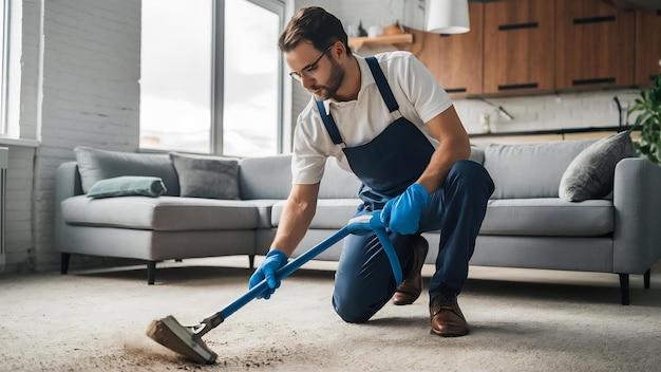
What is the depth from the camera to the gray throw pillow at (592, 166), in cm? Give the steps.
Edges: (624, 130), (577, 201)
Actual size across the view ~ 34.7 cm
Apparent size = sqrt((624 - 577)**2 + (201 - 130)**2) = 85 px
Focal length ~ 650 px
Distance = focal length * actual size / apparent size = 650 * 34.7 / 85 = 265.4 cm
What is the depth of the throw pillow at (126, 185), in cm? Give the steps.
Edges: (89, 190), (167, 188)
Actual size across the view ~ 39.0 cm
Apparent size = sqrt((167 - 89)**2 + (190 - 188)**2) = 78 px
Distance = focal length * actual size / apparent size = 650 * 39.0 / 78 = 325.0 cm
